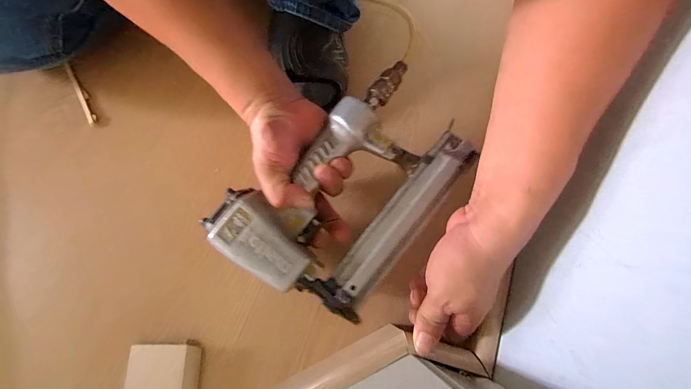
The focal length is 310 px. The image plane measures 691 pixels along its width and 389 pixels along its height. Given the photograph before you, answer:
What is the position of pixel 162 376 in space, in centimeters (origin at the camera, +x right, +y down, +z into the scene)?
(-17.6, 17.5, 29.8)

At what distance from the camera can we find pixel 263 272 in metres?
0.272

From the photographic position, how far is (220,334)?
12.75 inches

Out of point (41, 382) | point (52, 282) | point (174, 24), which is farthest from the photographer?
point (52, 282)

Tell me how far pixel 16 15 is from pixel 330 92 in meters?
0.356

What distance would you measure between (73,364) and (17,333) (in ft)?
0.223

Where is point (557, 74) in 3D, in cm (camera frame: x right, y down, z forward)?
(14.1, -8.0, 20.6)

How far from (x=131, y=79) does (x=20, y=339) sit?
326mm

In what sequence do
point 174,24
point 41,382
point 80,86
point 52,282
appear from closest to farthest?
point 174,24 → point 41,382 → point 52,282 → point 80,86

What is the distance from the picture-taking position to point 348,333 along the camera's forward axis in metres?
0.332

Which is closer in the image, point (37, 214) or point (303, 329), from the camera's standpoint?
point (303, 329)

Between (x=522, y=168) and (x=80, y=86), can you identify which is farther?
(x=80, y=86)

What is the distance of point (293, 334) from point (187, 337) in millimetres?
109

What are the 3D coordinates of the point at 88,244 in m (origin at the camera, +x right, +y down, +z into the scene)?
(-0.302, 0.058, 0.364)

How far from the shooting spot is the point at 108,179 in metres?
0.395

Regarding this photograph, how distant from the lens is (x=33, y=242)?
35.1 cm

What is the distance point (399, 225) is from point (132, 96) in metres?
0.400

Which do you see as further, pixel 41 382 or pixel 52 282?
pixel 52 282

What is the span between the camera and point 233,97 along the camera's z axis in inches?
11.50

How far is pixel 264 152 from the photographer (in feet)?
0.926

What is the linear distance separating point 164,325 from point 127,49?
364 mm

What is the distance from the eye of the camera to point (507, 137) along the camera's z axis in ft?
0.745

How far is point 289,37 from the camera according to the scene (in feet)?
1.205
